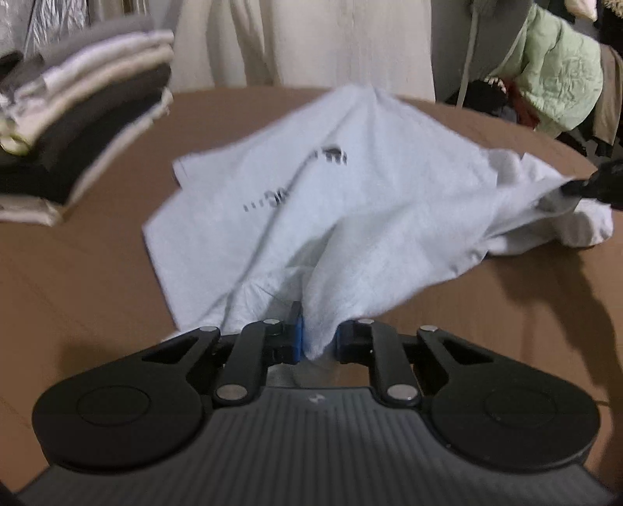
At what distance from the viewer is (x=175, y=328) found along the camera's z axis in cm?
19.5

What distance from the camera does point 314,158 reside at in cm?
34.2

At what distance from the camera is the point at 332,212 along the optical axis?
0.920 ft

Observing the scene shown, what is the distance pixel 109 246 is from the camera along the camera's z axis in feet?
0.816

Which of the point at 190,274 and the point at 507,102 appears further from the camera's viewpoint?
the point at 507,102

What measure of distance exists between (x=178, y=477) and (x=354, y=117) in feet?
1.584

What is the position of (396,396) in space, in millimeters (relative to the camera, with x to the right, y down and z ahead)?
(19, 34, 60)

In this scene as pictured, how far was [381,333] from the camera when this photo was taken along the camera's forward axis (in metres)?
0.098

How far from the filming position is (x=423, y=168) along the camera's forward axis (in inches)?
13.85

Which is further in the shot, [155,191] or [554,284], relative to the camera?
[155,191]

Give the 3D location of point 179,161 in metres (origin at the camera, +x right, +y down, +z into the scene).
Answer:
(-0.183, -0.123, 0.349)

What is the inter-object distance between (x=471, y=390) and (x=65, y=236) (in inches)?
15.75

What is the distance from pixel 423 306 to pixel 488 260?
99 millimetres

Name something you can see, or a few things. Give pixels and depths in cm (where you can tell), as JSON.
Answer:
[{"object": "brown table", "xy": [78, 291], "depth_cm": 20.9}, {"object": "green quilted jacket", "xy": [560, 74]}, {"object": "light grey T-shirt", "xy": [312, 202], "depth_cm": 28.8}]

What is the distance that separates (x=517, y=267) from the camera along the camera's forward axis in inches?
9.68

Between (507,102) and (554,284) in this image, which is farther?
(507,102)

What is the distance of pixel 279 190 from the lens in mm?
302

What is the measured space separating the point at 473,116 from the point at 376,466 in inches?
26.51
